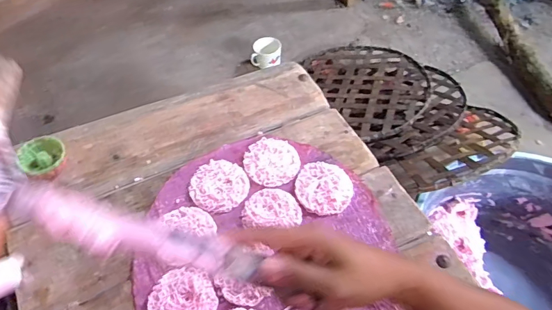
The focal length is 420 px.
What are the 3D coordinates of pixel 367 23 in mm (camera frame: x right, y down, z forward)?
(296, -427, 1367)

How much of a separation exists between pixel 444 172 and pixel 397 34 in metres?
0.67

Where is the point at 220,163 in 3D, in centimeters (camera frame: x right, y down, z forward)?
(-8.1, 1.3, 61.5)

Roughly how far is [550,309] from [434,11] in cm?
94.7

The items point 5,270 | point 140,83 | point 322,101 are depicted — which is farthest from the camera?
point 140,83

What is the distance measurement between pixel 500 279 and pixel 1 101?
888mm

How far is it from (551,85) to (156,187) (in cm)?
100.4

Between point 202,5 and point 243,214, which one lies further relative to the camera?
point 202,5

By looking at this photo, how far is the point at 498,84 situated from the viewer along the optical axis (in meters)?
1.15

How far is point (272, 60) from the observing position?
1.18 m

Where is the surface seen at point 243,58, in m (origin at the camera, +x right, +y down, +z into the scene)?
(-0.094, -0.282, 1.227)

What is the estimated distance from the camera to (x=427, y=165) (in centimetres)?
80.9

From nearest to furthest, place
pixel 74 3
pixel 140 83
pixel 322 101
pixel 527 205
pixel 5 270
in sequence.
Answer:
pixel 5 270, pixel 322 101, pixel 527 205, pixel 140 83, pixel 74 3

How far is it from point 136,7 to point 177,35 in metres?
0.17

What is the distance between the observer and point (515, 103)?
111.3 centimetres

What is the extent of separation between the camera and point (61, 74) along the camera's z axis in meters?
1.16

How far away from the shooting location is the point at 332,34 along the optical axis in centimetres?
127.1

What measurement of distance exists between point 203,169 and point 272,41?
0.66 metres

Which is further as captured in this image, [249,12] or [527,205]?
[249,12]

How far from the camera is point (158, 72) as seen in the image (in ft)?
4.06

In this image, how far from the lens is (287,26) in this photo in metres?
1.36

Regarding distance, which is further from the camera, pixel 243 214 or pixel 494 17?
pixel 494 17

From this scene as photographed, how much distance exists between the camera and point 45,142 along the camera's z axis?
60.4cm
